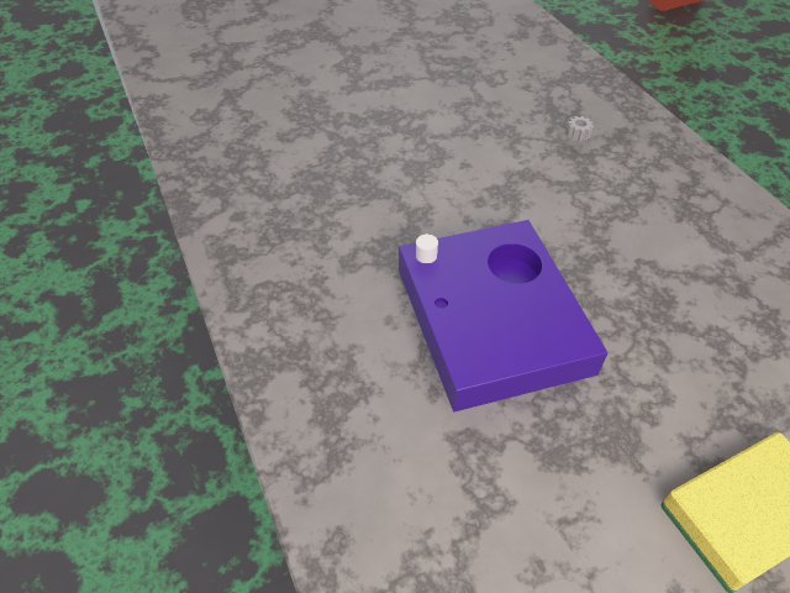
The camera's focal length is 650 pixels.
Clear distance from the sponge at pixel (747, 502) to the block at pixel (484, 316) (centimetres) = 10.6
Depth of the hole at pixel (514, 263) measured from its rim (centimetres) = 2.0
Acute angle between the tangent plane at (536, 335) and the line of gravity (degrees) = 90
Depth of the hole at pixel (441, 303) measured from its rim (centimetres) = 0.4
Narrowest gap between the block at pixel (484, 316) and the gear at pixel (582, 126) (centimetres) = 17.6
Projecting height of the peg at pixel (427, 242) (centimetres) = 1.7
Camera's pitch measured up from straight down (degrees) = 39
